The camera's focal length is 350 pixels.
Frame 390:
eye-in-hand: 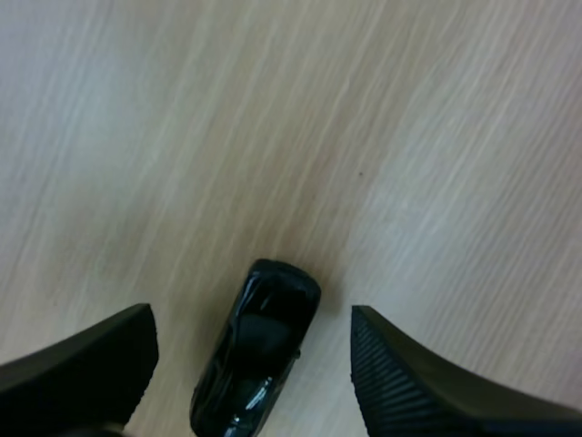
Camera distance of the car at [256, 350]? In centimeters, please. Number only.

11.9

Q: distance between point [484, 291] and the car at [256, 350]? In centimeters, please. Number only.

9.2

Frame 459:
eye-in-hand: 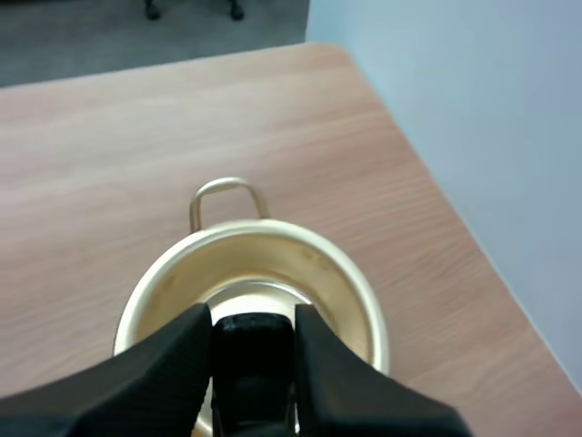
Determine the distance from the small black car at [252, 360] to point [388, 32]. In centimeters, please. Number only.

52.8

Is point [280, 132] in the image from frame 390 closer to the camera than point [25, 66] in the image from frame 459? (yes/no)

Yes.

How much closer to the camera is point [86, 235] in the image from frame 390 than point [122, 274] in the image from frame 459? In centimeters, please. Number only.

24.9

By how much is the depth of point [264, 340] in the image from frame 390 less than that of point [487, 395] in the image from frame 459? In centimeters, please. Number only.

21.8

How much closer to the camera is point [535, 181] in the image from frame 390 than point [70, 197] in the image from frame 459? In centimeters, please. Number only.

28.7

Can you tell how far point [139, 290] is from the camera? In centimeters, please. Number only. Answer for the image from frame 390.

13.2

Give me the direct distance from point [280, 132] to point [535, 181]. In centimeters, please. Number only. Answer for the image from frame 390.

9.9

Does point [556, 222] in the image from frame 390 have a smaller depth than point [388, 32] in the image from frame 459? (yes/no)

Yes.

